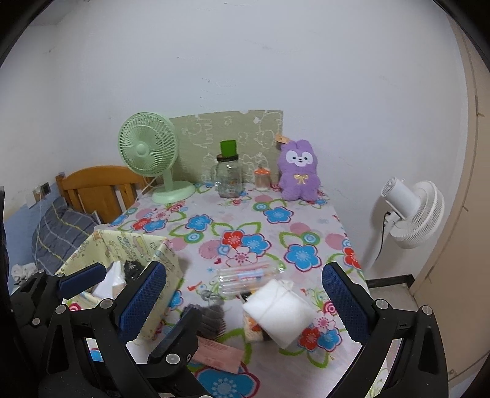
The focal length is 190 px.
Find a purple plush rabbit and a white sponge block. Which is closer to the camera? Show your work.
Purple plush rabbit: pixel (300, 170), depth ~ 57.2 cm
White sponge block: pixel (280, 309), depth ~ 22.3 cm
Comparison: 22.3 < 57.2
Answer: white sponge block
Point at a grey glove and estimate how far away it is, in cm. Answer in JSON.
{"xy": [211, 318], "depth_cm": 23.5}
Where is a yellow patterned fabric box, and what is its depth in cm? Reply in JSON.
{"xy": [138, 245], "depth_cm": 30.9}
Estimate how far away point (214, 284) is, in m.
0.33
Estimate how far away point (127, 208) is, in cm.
87.3
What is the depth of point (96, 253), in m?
0.30
